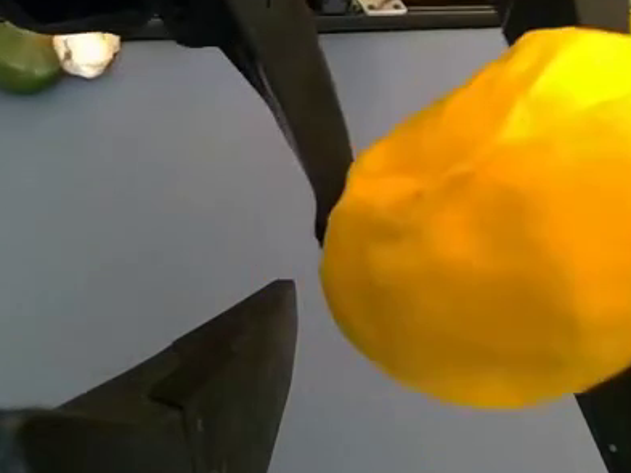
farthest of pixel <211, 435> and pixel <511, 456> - Pixel <511, 456>.
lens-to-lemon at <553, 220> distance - 2.3 inches.
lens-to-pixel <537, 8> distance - 4.4 inches.
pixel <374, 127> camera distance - 17.9 inches.
